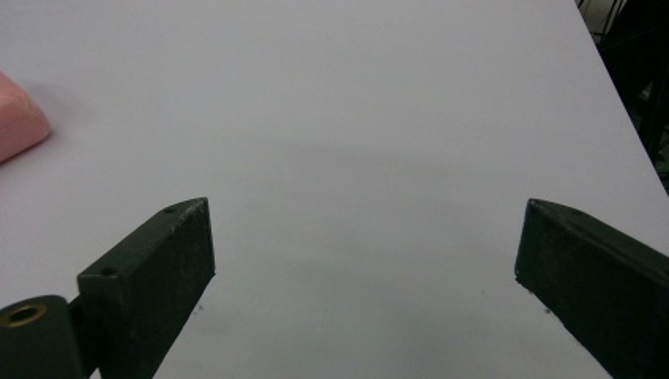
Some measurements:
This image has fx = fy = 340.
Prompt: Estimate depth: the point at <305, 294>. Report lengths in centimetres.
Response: 12.6 centimetres.

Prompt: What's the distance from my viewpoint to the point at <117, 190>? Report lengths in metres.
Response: 0.151 metres.

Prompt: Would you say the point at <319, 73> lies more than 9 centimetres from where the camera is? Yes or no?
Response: Yes.

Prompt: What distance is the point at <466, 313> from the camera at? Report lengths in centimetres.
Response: 12.4 centimetres.

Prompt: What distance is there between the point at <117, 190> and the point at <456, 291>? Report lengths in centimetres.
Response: 14.9 centimetres.

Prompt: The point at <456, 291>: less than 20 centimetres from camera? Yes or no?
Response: Yes.

